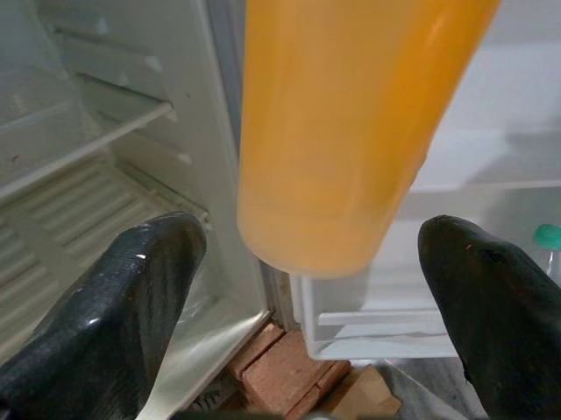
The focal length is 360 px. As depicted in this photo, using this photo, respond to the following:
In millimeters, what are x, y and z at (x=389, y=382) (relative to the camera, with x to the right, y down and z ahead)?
(249, 406, 831)

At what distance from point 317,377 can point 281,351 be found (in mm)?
87

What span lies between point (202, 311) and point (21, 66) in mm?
495

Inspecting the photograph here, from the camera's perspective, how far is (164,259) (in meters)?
0.075

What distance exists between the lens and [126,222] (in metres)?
0.531

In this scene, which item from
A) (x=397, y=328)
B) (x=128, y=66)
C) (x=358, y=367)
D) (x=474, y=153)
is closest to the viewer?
(x=474, y=153)

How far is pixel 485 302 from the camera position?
2.82 inches

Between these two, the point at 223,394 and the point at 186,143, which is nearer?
the point at 186,143

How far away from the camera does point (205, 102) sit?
1.318 feet

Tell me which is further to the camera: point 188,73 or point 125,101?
point 125,101

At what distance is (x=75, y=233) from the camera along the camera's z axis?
1.685ft

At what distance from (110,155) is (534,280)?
68.2 centimetres

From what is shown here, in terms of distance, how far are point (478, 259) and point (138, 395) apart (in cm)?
7.3

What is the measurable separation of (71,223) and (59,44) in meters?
0.262

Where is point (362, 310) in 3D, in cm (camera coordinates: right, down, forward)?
(13.8, 17.5, 62.3)

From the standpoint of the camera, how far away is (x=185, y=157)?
0.501 m

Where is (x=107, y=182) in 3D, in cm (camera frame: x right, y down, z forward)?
(-30.0, -4.9, 59.7)

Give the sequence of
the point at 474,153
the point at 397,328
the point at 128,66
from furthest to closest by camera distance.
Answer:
the point at 397,328 > the point at 128,66 > the point at 474,153

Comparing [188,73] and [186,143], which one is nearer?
[188,73]

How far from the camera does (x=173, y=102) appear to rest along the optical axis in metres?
0.434

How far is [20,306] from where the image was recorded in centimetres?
43.2

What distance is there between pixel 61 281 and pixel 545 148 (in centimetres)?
58.9

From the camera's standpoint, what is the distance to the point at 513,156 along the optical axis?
1.193 feet
